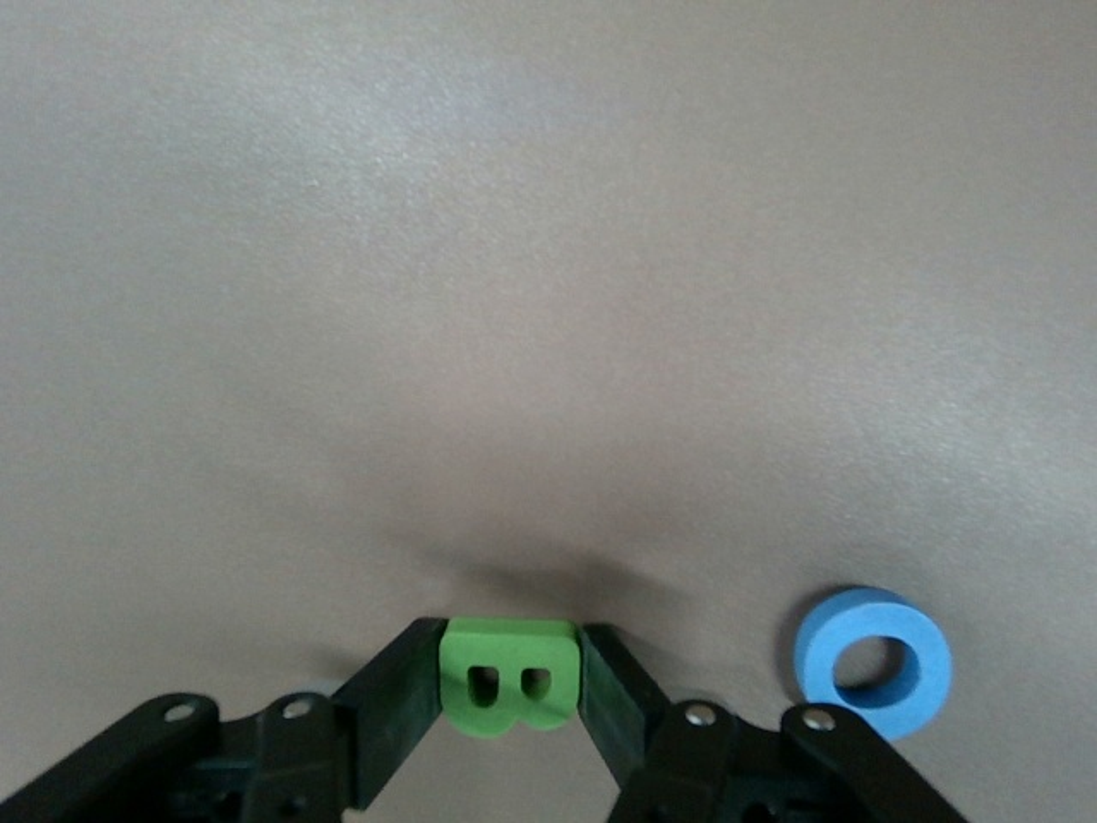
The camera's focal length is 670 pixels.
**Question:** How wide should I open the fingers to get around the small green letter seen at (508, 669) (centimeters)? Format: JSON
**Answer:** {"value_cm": 3.0}

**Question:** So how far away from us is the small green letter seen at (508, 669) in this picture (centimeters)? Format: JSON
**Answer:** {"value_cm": 14.4}

